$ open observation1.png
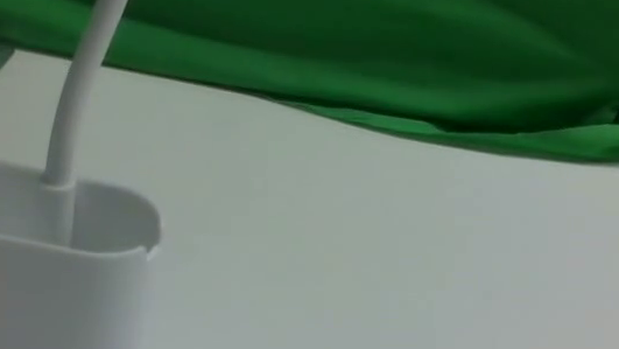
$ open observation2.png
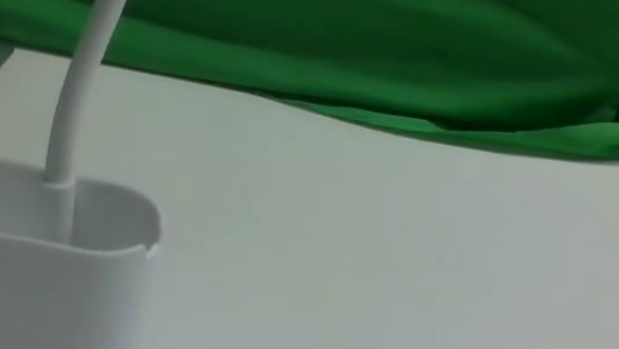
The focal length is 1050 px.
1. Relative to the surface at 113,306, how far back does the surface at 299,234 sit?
16.0 centimeters.
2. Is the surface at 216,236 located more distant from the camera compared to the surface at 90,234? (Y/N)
Y.
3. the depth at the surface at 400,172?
52.1 centimeters.
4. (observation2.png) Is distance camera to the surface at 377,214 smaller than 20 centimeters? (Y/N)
N.
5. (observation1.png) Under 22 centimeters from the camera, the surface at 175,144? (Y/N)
N.
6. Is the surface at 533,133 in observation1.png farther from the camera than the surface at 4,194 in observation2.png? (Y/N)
Y.
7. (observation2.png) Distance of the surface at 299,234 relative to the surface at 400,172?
8.5 centimeters.
